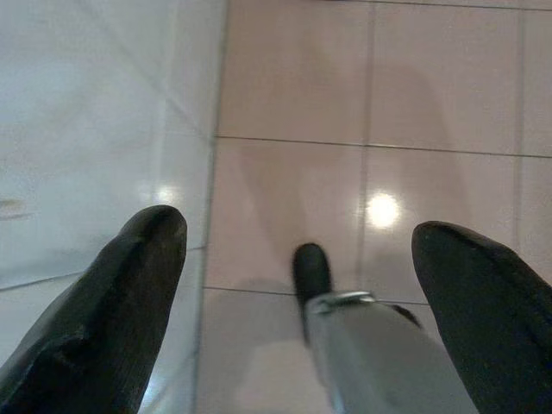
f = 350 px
Prompt: Would you say point 160,217 sits under 41 millimetres away from the camera? Return a boolean.
Response: False

Prompt: In the actual world, point 167,308 is how far from point 503,272? Use mm. Digits only.
Response: 77

Prompt: How far off is point 434,232 from whoever took this picture? Use mm. Digits only.
Response: 94

Prompt: Point 167,308 vs point 306,269, which is nearer the lens?
Response: point 167,308

Prompt: In three-dimensional space, how far apart are point 494,253 and point 132,396? Use mm. Digits only.
Response: 80

Prompt: How much is the distance from point 306,269 to point 434,232? Use mm. Digits only.
Response: 557

